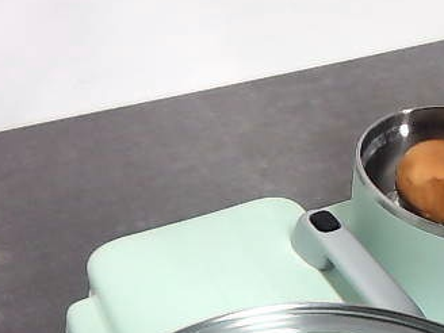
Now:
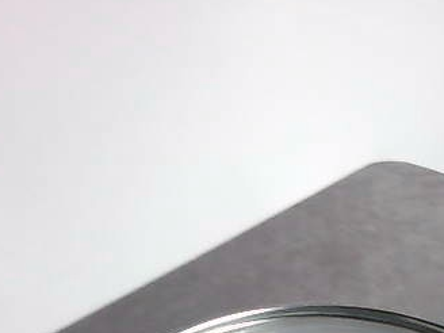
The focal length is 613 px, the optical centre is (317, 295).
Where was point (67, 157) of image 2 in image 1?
out of view
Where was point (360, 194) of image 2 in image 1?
out of view
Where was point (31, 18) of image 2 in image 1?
out of view
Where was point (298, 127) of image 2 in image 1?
out of view
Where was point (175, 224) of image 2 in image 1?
[400, 14]
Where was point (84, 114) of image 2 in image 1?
out of view
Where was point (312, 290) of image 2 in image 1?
out of view
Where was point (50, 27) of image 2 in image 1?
out of view
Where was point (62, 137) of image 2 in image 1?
out of view
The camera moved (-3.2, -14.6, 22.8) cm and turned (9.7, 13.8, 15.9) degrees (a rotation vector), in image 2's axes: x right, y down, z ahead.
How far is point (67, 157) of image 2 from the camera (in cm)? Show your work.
Match in image 1: out of view, so can't triangulate
Depth ~ 51.4 cm
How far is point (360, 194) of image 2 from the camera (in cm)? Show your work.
Match in image 1: out of view, so can't triangulate
Depth ~ 81.5 cm
